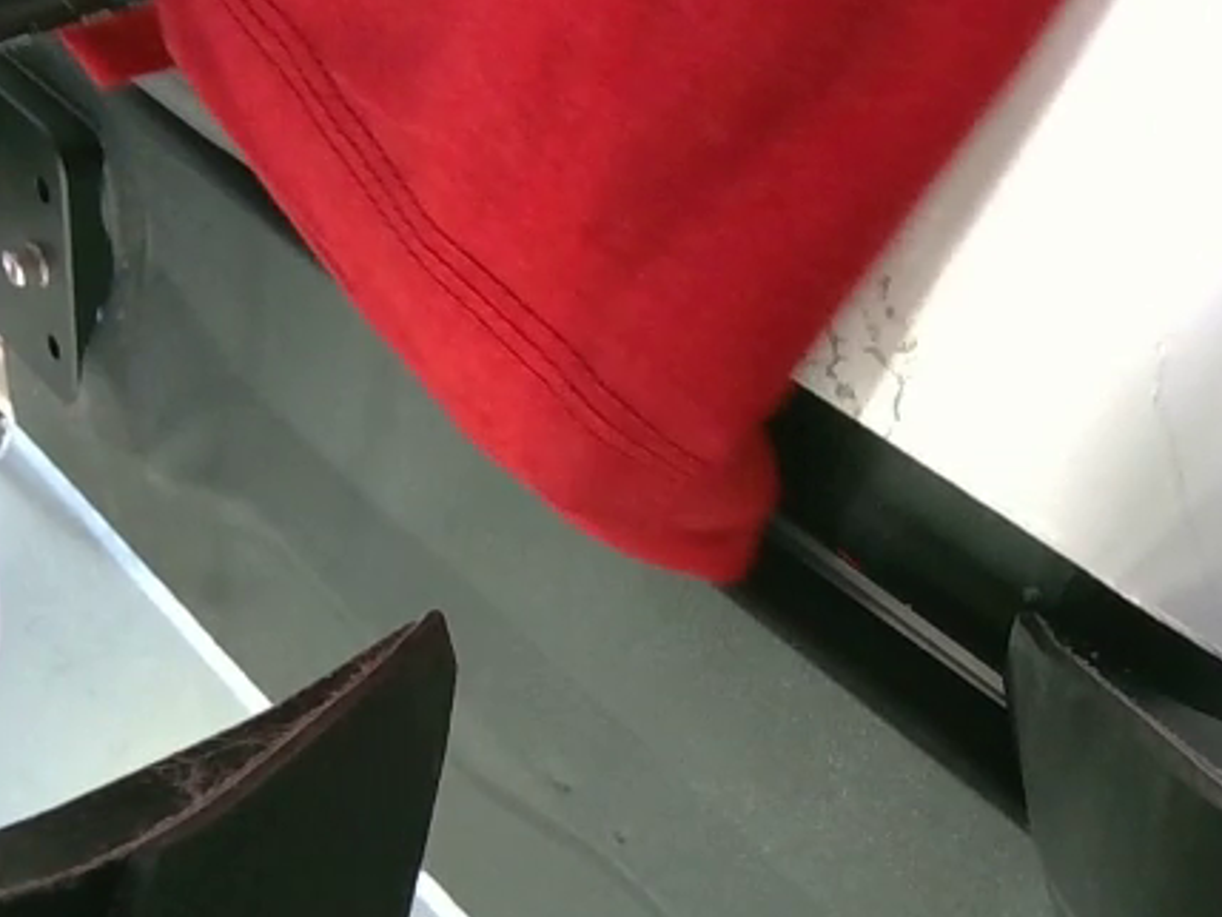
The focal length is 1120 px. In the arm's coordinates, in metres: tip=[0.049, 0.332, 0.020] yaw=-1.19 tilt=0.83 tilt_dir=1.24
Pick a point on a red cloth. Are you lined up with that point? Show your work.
Red cloth: at (596, 84)
Going straight down, the gripper lands at: (770, 622)
Offset right in the image ≈ -0.016 m
Offset up in the image ≈ 0.071 m
Image right, in the arm's axes = (cos(yaw), sin(yaw)) = (cos(-1.19), sin(-1.19)) = (0.372, -0.928)
Image up, in the arm's axes = (-sin(yaw), cos(yaw)) = (0.928, 0.372)
Move = offset right × image right + offset up × image up = -0.016 × (0.372, -0.928) + 0.071 × (0.928, 0.372) = (0.060, 0.041) m
Goal = tip + move = (0.049, 0.332) + (0.060, 0.041) = (0.109, 0.373) m
Distance to move = √(0.060² + 0.041²) = 0.073 m
Lined up (within 0.02 m)? 0.073 ≥ 0.02, so no
